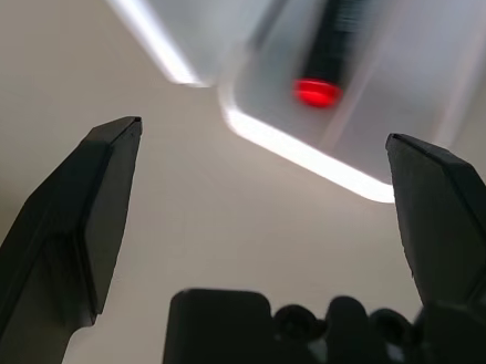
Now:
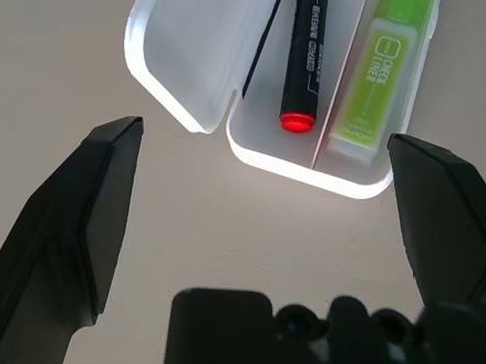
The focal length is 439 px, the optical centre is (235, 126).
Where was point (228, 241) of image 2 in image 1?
[210, 222]
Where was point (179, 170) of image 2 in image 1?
[166, 129]
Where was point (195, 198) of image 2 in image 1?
[179, 165]
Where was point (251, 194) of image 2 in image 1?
[247, 170]
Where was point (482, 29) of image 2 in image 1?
out of view
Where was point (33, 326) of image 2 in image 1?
on the gripper
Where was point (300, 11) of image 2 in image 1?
out of view
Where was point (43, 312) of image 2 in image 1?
on the gripper
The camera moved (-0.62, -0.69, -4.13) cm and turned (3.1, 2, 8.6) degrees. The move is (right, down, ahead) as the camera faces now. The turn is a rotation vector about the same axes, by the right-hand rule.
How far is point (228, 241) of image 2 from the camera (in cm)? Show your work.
In image 1: (210, 222)
Lens distortion: small
With the camera's turn undone = (210, 222) rotated by (-3.1, -2, -8.6) degrees = (211, 251)
Parallax in x = 211 − 228 = -17 px
Pixels from centre = 211 − 235 = -24 px
Depth = (focal length × move right − pixels from centre × move ahead) / parallax = (439 × (-0.62) − (-24) × (-4.13)) / (-17) = (-272.18 − 99.12) / (-17) = -371.3 / (-17) = 21.8 cm
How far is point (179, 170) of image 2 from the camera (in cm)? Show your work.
In image 1: (166, 129)
Lens distortion: small
With the camera's turn undone = (166, 129) rotated by (-3.1, -2, -8.6) degrees = (153, 164)
Parallax in x = 153 − 179 = -26 px
Pixels from centre = 153 − 235 = -82 px
Depth = (focal length × move right − pixels from centre × move ahead) / parallax = (439 × (-0.62) − (-82) × (-4.13)) / (-26) = (-272.18 − 338.66) / (-26) = -610.84 / (-26) = 23.5 cm
